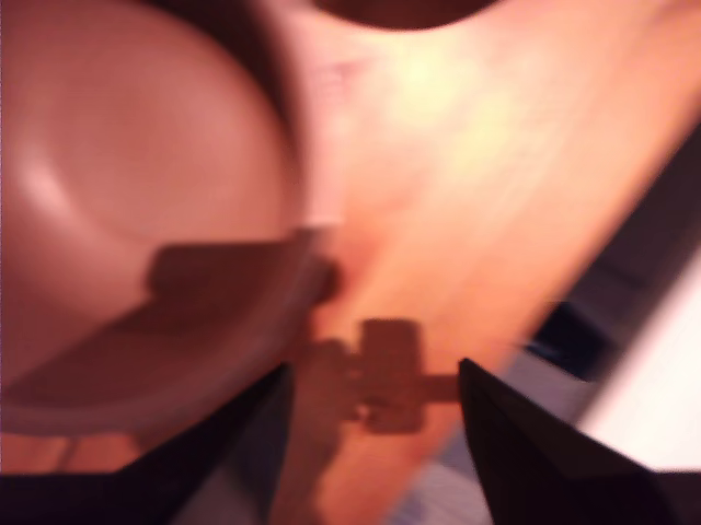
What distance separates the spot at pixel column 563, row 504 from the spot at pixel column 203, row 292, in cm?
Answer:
roughly 20.0 cm
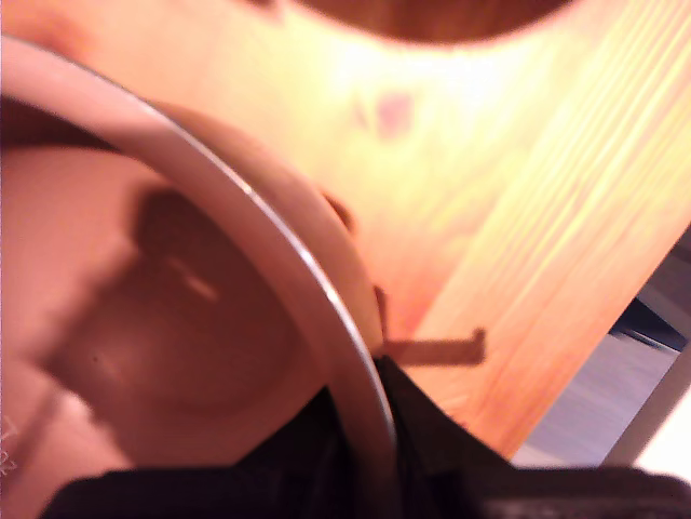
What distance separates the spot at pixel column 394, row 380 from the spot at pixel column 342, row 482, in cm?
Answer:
roughly 2.6 cm
